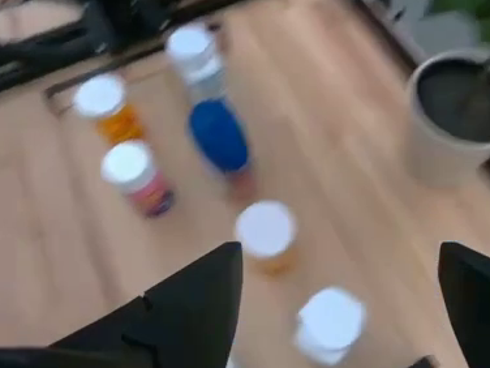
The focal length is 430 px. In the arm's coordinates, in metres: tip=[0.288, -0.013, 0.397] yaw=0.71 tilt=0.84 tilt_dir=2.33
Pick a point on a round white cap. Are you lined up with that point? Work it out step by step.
Round white cap: pixel (332, 313)
Spot straight below the gripper: (333, 348)
Gap right in the image ~ 0.000 m
Gap up in the image ~ 0.021 m
Image right, in the arm's axes = (cos(yaw), sin(yaw)) = (cos(0.71), sin(0.71)) = (0.758, 0.652)
Image up, in the arm's axes = (-sin(yaw), cos(yaw)) = (-0.652, 0.758)
Move = gap right * image right + gap up * image up = 0.000 * (0.758, 0.652) + 0.021 * (-0.652, 0.758) = (-0.014, 0.016) m
Target = tip + move = (0.288, -0.013) + (-0.014, 0.016) = (0.274, 0.003) m
Distance to move = sqrt((-0.014)**2 + 0.016**2) = 0.021 m
Lined up (within 0.02 m)? 0.021 >= 0.02, so no
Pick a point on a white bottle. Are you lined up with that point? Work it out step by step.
White bottle: pixel (192, 50)
Spot straight below the gripper: (333, 348)
Gap right in the image ~ -0.124 m
Gap up in the image ~ 0.257 m
Image right, in the arm's axes = (cos(yaw), sin(yaw)) = (cos(0.71), sin(0.71)) = (0.758, 0.652)
Image up, in the arm's axes = (-sin(yaw), cos(yaw)) = (-0.652, 0.758)
Move = gap right * image right + gap up * image up = -0.124 * (0.758, 0.652) + 0.257 * (-0.652, 0.758) = (-0.262, 0.114) m
Target = tip + move = (0.288, -0.013) + (-0.262, 0.114) = (0.026, 0.101) m
Distance to move = sqrt((-0.262)**2 + 0.114**2) = 0.286 m
Lined up (within 0.02 m)? 0.286 >= 0.02, so no
